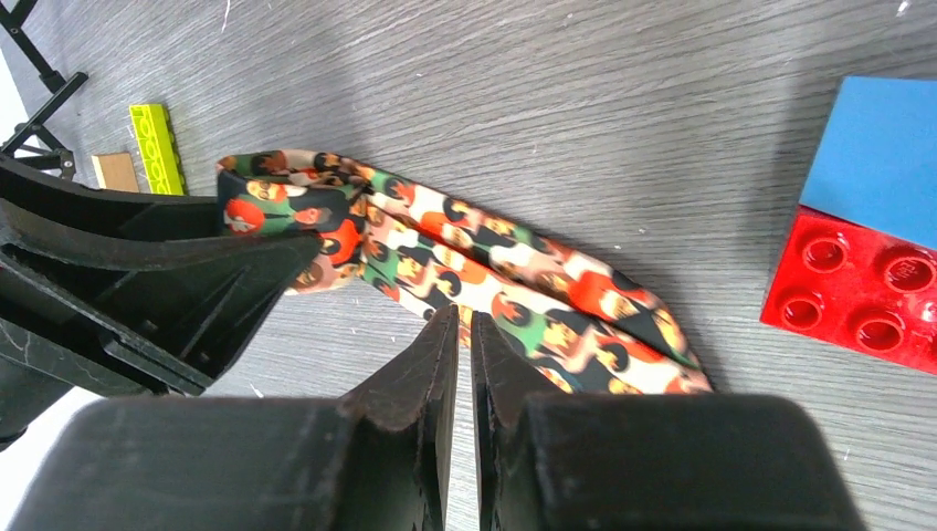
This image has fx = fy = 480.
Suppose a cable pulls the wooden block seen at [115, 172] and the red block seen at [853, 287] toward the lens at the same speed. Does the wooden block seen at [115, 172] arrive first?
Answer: no
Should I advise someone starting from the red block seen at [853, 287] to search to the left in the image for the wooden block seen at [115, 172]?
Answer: yes
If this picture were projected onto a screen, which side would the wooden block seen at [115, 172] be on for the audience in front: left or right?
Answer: left
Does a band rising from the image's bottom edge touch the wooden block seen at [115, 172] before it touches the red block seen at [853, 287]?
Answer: no
